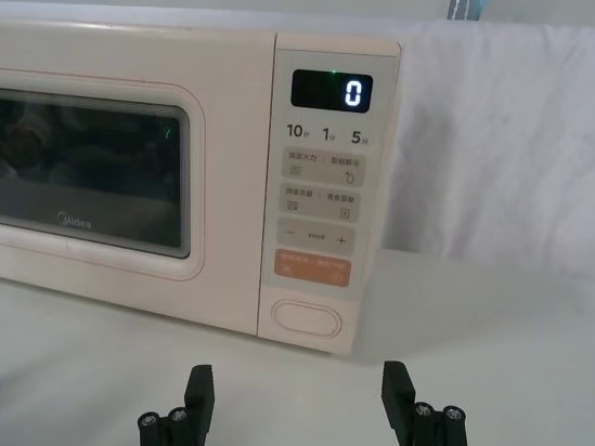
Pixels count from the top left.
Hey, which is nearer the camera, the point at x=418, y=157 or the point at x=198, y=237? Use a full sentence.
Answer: Of the point at x=418, y=157 and the point at x=198, y=237, the lower depth value goes to the point at x=198, y=237.
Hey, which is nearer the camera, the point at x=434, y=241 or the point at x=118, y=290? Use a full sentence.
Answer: Of the point at x=434, y=241 and the point at x=118, y=290, the lower depth value goes to the point at x=118, y=290.
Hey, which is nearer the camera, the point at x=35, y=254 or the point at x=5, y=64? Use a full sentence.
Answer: Of the point at x=35, y=254 and the point at x=5, y=64, the lower depth value goes to the point at x=5, y=64.
